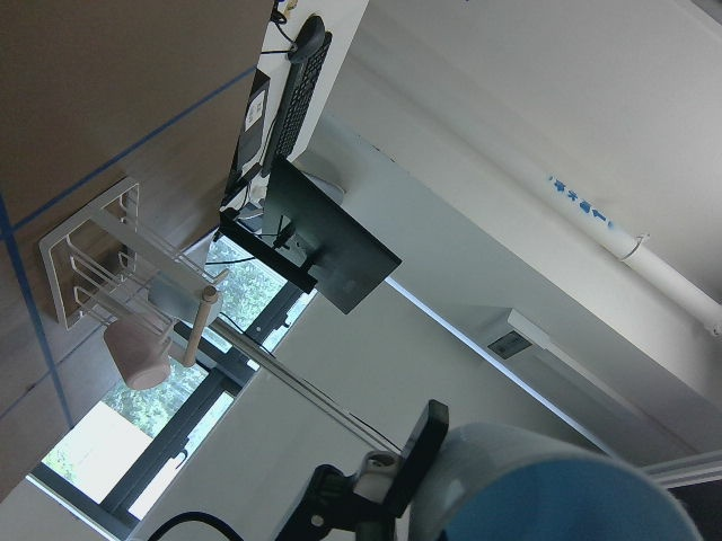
<question>camera to the spot at 297,220 distance pls
Report lengths in m. Return JSON.</question>
<answer>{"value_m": 1.13}</answer>
<question>How much greater is the camera distance to the spot at 598,293 than to the spot at 320,258 in m? Return JSON.</question>
<answer>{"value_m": 1.23}</answer>
<question>What's the 3D distance the spot at 297,220 to the spot at 579,132 in m? Return JSON.</question>
<answer>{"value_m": 1.97}</answer>
